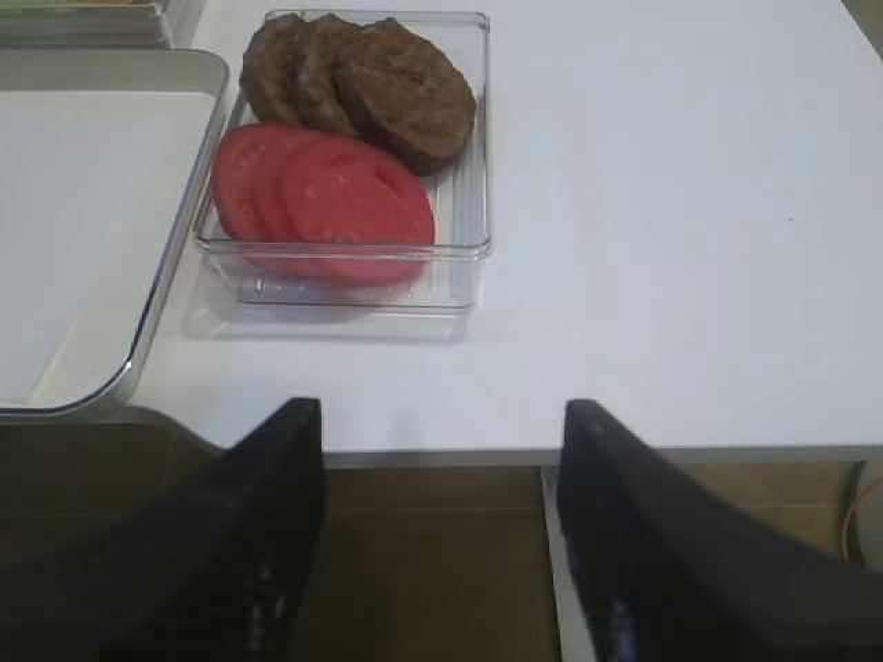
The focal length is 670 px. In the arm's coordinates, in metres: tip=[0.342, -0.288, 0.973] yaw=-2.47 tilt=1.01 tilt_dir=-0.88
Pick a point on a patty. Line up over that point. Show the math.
Patty: at (409, 102)
Where the gripper would land: (456, 627)
Gap right in the picture ≈ -0.022 m
Gap up in the picture ≈ 0.245 m
Picture right, in the arm's axes = (cos(yaw), sin(yaw)) = (cos(-2.47), sin(-2.47)) = (-0.783, -0.622)
Picture up, in the arm's axes = (-sin(yaw), cos(yaw)) = (0.622, -0.783)
Move = gap right × picture right + gap up × picture up = -0.022 × (-0.783, -0.622) + 0.245 × (0.622, -0.783) = (0.170, -0.178) m
New position = tip + move = (0.342, -0.288) + (0.170, -0.178) = (0.512, -0.466) m
Distance to move = √(0.170² + (-0.178)²) = 0.246 m
Lined up before the move (within 0.02 m)? 0.246 ≥ 0.02, so no
